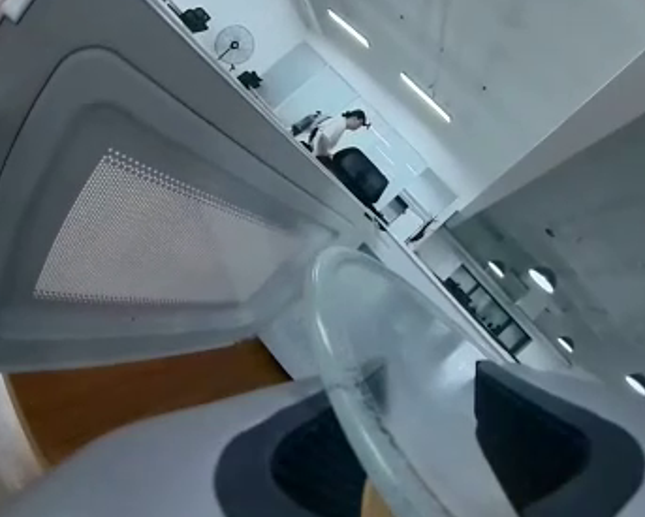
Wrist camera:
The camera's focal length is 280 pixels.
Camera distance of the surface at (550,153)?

52.3 inches

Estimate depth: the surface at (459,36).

92.1 inches

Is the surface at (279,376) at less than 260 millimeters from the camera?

No

